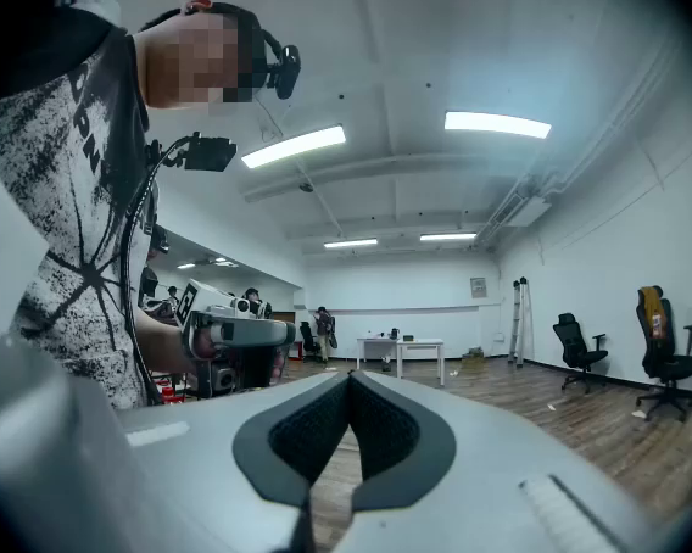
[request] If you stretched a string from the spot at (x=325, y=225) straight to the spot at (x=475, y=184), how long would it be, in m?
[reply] About 3.42 metres.
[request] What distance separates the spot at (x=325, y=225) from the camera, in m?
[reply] About 4.56 metres.
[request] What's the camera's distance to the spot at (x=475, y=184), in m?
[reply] About 2.81 metres.
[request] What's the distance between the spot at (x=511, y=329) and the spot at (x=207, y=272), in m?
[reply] About 10.25 metres.
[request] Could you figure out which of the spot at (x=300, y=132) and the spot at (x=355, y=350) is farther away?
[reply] The spot at (x=355, y=350).
